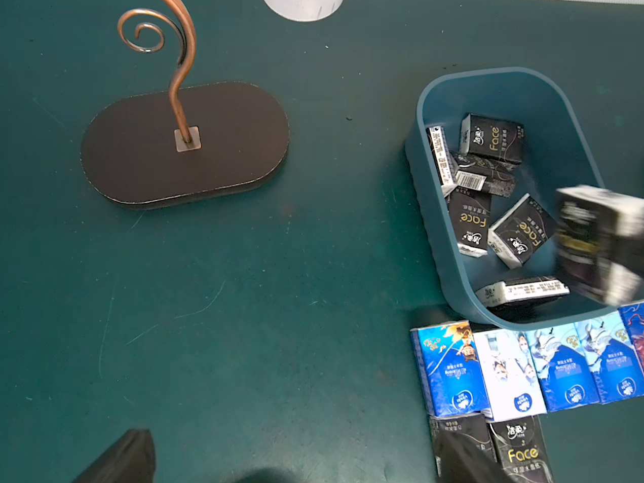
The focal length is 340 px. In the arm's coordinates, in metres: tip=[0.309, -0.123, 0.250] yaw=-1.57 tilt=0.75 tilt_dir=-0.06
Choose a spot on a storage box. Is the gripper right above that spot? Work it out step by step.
Storage box: at (561, 118)
Where the gripper would land: (280, 391)
Error right in the picture ≈ 0.270 m
Error up in the picture ≈ 0.237 m
Picture right, in the arm's axes = (cos(yaw), sin(yaw)) = (cos(-1.57), sin(-1.57)) = (0.001, -1.000)
Picture up, in the arm's axes = (-sin(yaw), cos(yaw)) = (1.000, 0.001)
Move = error right · picture right + error up · picture up = 0.270 · (0.001, -1.000) + 0.237 · (1.000, 0.001) = (0.237, -0.270) m
Goal = tip + move = (0.309, -0.123) + (0.237, -0.270) = (0.546, -0.393) m
Distance to move = √(0.237² + (-0.270)²) = 0.359 m
Lined up (within 0.02 m)? 0.359 ≥ 0.02, so no
